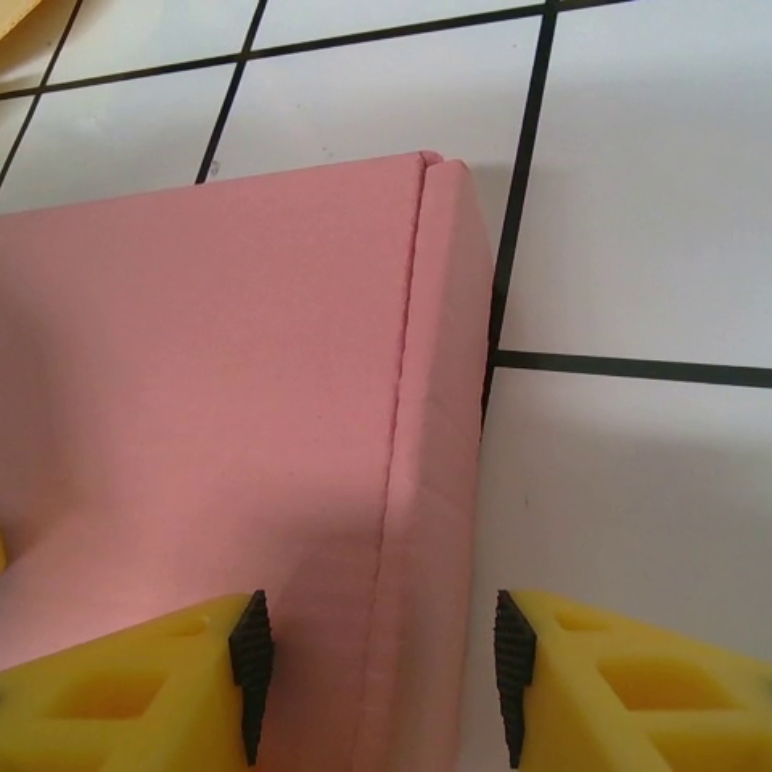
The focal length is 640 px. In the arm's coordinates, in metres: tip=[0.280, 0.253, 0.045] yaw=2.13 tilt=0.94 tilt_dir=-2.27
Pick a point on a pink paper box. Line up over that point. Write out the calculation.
Pink paper box: pixel (205, 390)
Where the gripper would land: (386, 627)
Offset right in the image ≈ -0.035 m
Offset up in the image ≈ 0.043 m
Image right, in the arm's axes = (cos(yaw), sin(yaw)) = (cos(2.13), sin(2.13)) = (-0.531, 0.848)
Image up, in the arm's axes = (-sin(yaw), cos(yaw)) = (-0.848, -0.531)
Move = offset right * image right + offset up * image up = -0.035 * (-0.531, 0.848) + 0.043 * (-0.848, -0.531) = (-0.018, -0.053) m
New position = tip + move = (0.280, 0.253) + (-0.018, -0.053) = (0.262, 0.200) m
Distance to move = sqrt((-0.018)^2 + (-0.053)^2) = 0.056 m
Already lined up (within 0.02 m)? 0.056 >= 0.02, so no
